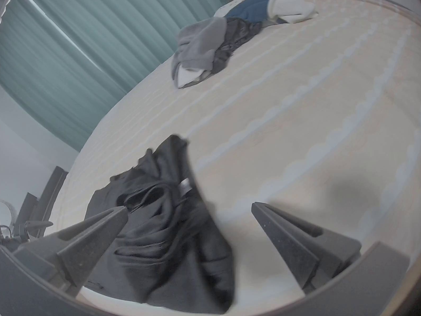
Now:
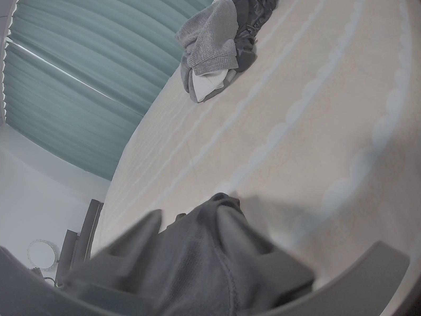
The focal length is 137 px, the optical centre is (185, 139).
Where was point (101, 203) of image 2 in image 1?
[65, 172]
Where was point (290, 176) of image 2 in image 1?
[215, 129]
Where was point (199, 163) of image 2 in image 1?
[169, 124]
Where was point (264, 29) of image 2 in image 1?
[242, 48]
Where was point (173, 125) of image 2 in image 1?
[155, 102]
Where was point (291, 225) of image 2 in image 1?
[211, 151]
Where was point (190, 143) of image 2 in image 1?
[165, 113]
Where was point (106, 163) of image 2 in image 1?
[78, 132]
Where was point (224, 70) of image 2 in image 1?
[201, 70]
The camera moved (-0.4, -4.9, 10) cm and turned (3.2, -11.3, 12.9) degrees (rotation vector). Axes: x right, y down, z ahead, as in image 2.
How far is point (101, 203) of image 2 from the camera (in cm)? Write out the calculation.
In image 1: (65, 172)
Lens distortion: too large to triangulate
Estimated depth ≈ 202.2 cm
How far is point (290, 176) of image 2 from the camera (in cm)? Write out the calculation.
In image 1: (215, 129)
Lens distortion: too large to triangulate
Estimated depth ≈ 9.3 cm
